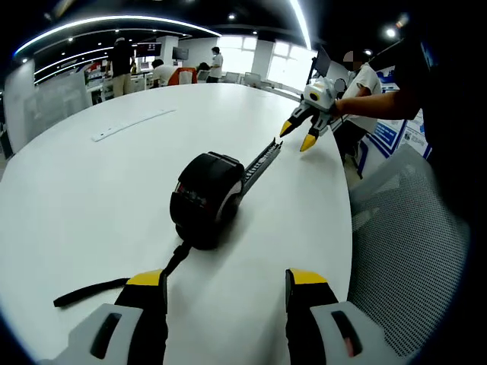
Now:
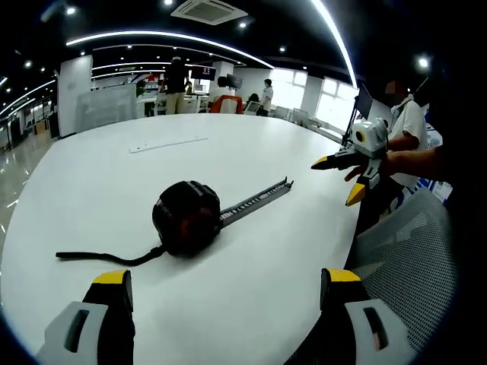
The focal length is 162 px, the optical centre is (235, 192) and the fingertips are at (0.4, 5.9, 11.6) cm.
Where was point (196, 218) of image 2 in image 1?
[229, 195]
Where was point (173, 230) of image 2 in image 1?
[205, 219]
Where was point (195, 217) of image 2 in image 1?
[228, 197]
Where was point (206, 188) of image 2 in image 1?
[230, 158]
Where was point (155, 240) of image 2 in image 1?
[173, 238]
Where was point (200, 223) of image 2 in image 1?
[230, 202]
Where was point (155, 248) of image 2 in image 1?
[178, 247]
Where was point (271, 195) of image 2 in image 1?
[268, 158]
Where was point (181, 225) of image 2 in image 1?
[218, 209]
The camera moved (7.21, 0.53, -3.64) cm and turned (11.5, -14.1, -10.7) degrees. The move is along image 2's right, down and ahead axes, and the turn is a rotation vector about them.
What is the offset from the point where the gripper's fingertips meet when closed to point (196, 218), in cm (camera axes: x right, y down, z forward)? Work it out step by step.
In image 1: (229, 195)
Lens distortion: small
Without the rotation = (229, 195) rotated by (-11.5, 14.1, 10.7) degrees = (266, 231)
Disparity in x = 266 − 196 = 70 px
Pixels from centre = 266 − 235 = 31 px
Depth = (focal length × move right − pixels from centre × move ahead) / disparity = (162 × 7.21 − 31 × (-3.64)) / 70 = (1168.02 − (-112.84)) / 70 = 1280.86 / 70 = 18.3 cm
Right of the camera ≈ -4.6 cm
Down from the camera ≈ 3.0 cm
Offset = (right, down, depth) − fingertips = (-4.6, 3.0, 18.3) − (0.4, 5.9, 11.6) = (-5.0, -2.9, 6.7) cm
Would the fingertips close on that exact spot? no
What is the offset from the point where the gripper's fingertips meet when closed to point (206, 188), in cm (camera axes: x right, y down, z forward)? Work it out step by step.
In image 1: (230, 158)
Lens distortion: small
Without the rotation = (230, 158) rotated by (-11.5, 14.1, 10.7) degrees = (273, 194)
Disparity in x = 273 − 206 = 67 px
Pixels from centre = 273 − 235 = 38 px
Depth = (focal length × move right − pixels from centre × move ahead) / disparity = (162 × 7.21 − 38 × (-3.64)) / 67 = (1168.02 − (-138.32)) / 67 = 1306.34 / 67 = 19.5 cm
Right of the camera = (x − centre x) × depth / focal length = (206 − 235) × 19.5 / 162 = -3.5 cm
Down from the camera = (y − centre y) × depth / focal length = (188 − 192) × 19.5 / 162 = -0.5 cm
Offset = (right, down, depth) − fingertips = (-3.5, -0.5, 19.5) − (0.4, 5.9, 11.6) = (-3.9, -6.4, 7.9) cm
Would the fingertips close on that exact spot? no
